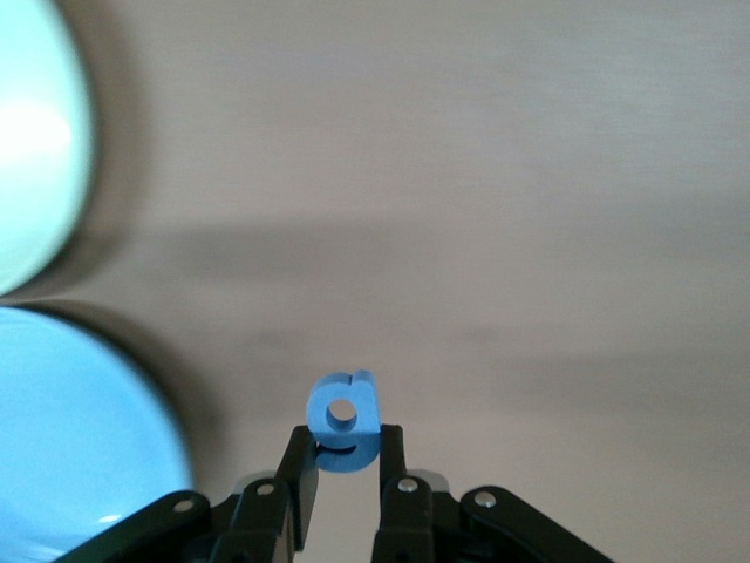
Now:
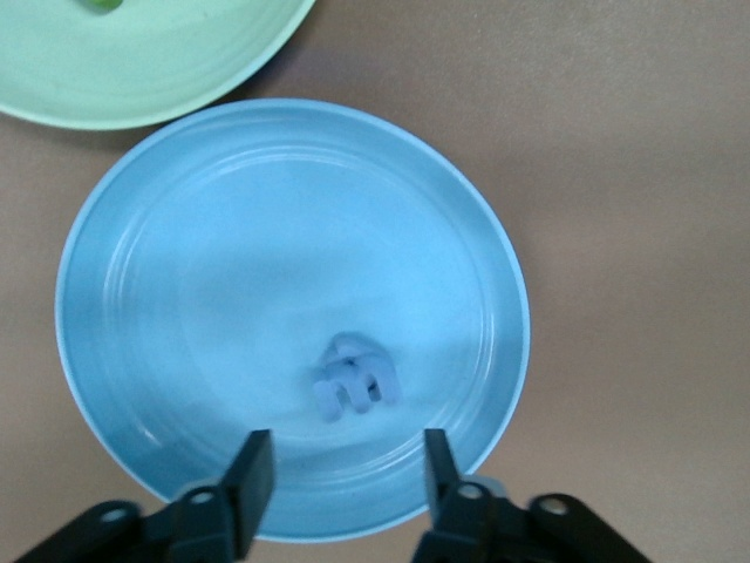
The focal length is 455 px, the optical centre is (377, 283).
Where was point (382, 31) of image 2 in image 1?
[86, 264]
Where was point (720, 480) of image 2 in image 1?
out of view
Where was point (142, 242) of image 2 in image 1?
out of view
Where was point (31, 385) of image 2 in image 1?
out of view
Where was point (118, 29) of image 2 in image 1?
out of view
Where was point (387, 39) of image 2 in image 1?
[89, 270]
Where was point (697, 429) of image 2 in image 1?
out of view
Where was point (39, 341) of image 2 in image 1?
out of view
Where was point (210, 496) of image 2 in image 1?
on the gripper
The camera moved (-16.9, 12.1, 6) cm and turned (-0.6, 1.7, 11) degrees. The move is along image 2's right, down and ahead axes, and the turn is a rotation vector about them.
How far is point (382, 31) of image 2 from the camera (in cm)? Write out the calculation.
Same point in image 1: (86, 264)
Lens distortion: small
With the camera's turn undone = (86, 264) rotated by (0.6, -1.7, -11) degrees = (68, 317)
Parallax in x = 68 - 382 = -314 px
Pixels from centre = 68 - 377 = -309 px
Depth = (focal length · move right - pixels from centre · move ahead) / parallax = (455 · (-16.9) - (-309) · 6) / (-314) = (-7689.5 - (-1854)) / (-314) = -5835.5 / (-314) = 18.6 cm
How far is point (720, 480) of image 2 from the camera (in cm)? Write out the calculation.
Same point in image 1: out of view, so can't triangulate
Depth ≈ 23.7 cm
